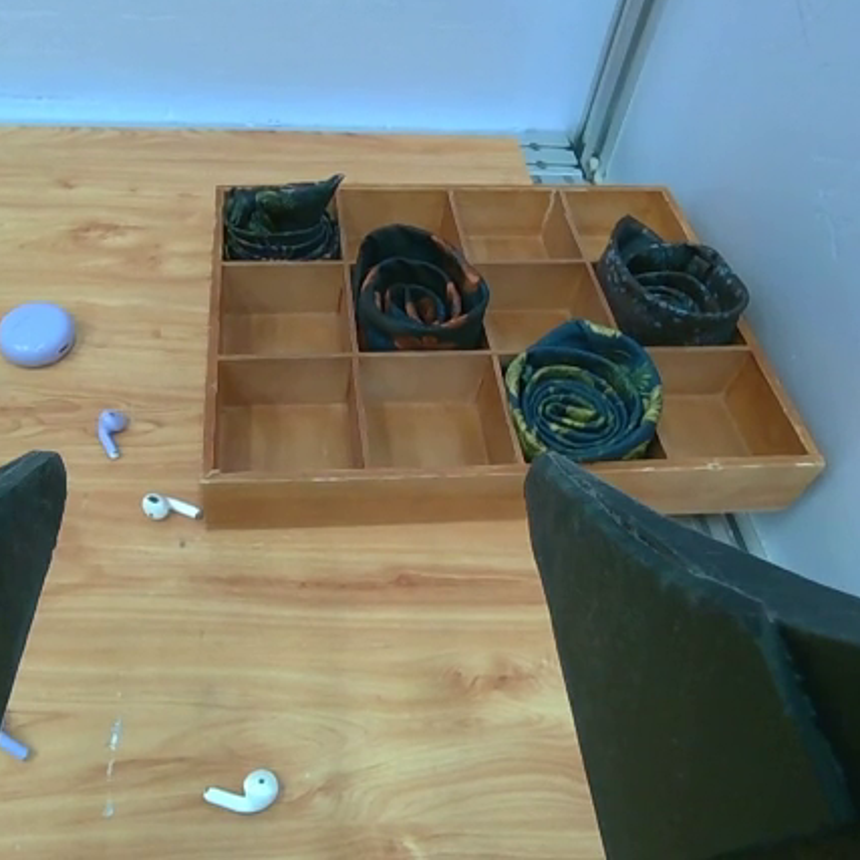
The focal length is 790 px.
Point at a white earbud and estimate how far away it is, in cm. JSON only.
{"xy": [258, 798], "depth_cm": 34.9}
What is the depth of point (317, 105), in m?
0.740
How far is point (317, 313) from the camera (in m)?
0.555
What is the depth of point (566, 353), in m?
0.467
